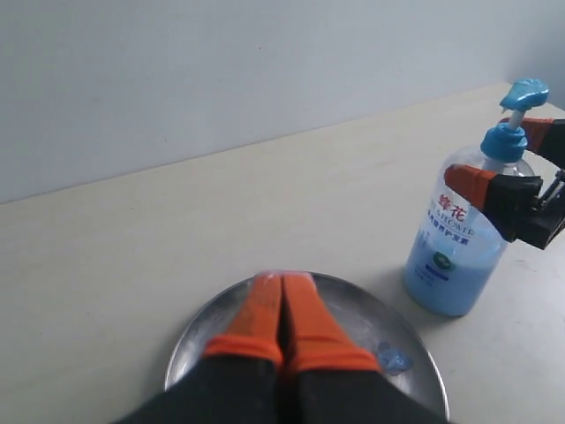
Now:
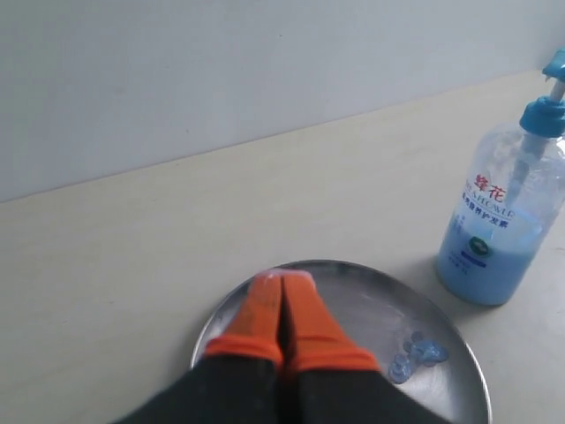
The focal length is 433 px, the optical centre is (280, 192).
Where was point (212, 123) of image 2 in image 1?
[189, 132]
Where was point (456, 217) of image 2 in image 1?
[422, 233]
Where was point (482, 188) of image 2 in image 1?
[445, 207]
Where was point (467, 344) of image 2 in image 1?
[429, 354]
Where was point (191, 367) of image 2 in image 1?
[164, 378]
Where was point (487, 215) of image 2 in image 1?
[450, 233]
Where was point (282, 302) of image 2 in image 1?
on the gripper
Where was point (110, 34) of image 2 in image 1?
[88, 44]
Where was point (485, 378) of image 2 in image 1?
[445, 386]
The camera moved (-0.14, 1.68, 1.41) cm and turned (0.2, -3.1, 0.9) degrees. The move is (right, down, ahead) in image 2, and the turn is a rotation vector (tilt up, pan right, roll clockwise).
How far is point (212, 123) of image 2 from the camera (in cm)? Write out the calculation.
In image 1: (189, 132)
Lens distortion: small
Without the rotation = (189, 132) rotated by (-0.2, 3.1, -0.9) degrees = (212, 135)
Parallax in y = 135 - 123 = 12 px
Pixels from centre = 135 - 192 = -57 px
Depth = (focal length * move down - pixels from centre * move ahead) / parallax = (433 * 1.68 - (-57) * 1.41) / 12 = (727.44 - (-80.37)) / 12 = 807.81 / 12 = 67.3 cm
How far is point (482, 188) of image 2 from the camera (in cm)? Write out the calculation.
In image 1: (445, 207)
Lens distortion: small
Without the rotation = (445, 207) rotated by (-0.2, 3.1, -0.9) degrees = (473, 206)
Parallax in y = 206 - 188 = 18 px
Pixels from centre = 206 - 192 = 14 px
Depth = (focal length * move down - pixels from centre * move ahead) / parallax = (433 * 1.68 - 14 * 1.41) / 18 = (727.44 - 19.74) / 18 = 707.7 / 18 = 39.3 cm
